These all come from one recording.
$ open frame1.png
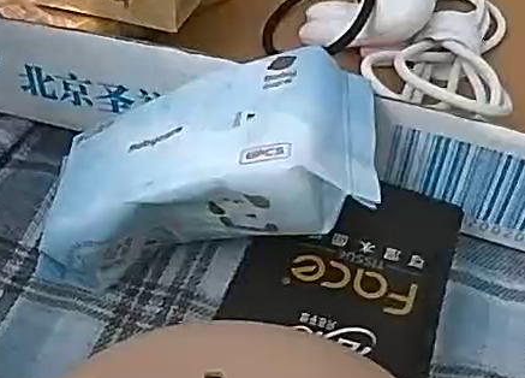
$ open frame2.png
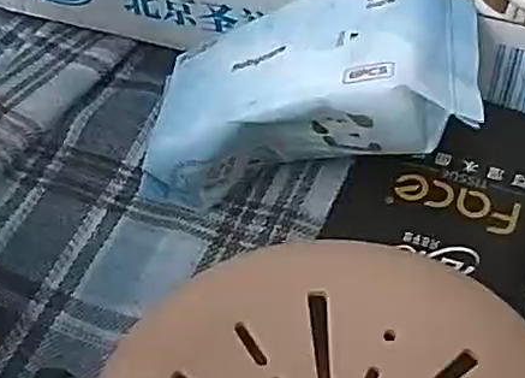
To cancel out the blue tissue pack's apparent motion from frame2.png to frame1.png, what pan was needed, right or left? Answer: Left.
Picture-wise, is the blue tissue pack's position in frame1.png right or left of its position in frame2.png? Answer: Left.
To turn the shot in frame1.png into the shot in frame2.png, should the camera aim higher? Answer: No.
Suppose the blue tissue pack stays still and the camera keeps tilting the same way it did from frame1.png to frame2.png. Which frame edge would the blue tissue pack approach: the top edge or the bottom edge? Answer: The top edge.
